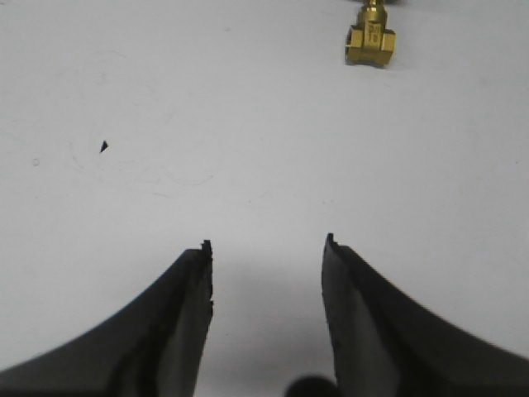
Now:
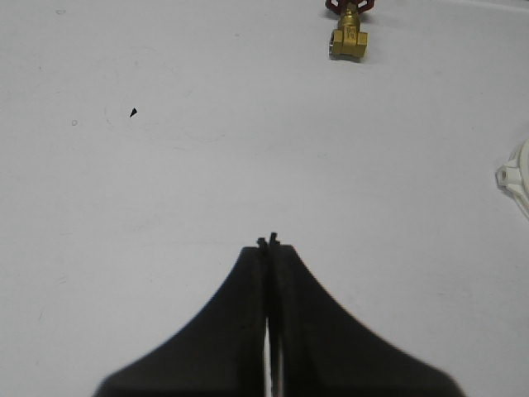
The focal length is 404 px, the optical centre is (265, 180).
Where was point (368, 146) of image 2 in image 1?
[385, 189]
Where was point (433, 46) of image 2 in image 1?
[480, 41]
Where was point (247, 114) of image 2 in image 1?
[240, 146]
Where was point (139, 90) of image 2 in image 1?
[110, 115]
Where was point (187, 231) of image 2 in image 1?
hidden
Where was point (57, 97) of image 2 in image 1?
[13, 127]
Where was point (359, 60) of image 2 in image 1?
[383, 67]
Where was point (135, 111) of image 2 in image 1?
[105, 145]
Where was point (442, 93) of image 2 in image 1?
[484, 112]
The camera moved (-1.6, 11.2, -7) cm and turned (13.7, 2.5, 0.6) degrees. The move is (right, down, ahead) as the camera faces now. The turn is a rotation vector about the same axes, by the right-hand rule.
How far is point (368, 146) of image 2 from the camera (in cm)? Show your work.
Match in image 1: (385, 189)
Lens distortion: small
Corrected for the turn = (385, 189) rotated by (-13.7, -2.5, -0.6) degrees = (370, 286)
Parallax in y = 286 - 146 = 140 px
Pixels from centre = 286 - 180 = 106 px
Depth = (focal length × move down - pixels from centre × move ahead) / parallax = (404 × 11.2 - 106 × (-7)) / 140 = (4524.8 - (-742)) / 140 = 5266.8 / 140 = 37.6 cm
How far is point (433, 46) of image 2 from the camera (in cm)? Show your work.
Match in image 1: (480, 41)
Lens distortion: small
Corrected for the turn = (480, 41) rotated by (-13.7, -2.5, -0.6) degrees = (447, 142)
Parallax in y = 142 - 46 = 96 px
Pixels from centre = 142 - 180 = -38 px
Depth = (focal length × move down - pixels from centre × move ahead) / parallax = (404 × 11.2 - (-38) × (-7)) / 96 = (4524.8 - 266) / 96 = 4258.8 / 96 = 44.4 cm
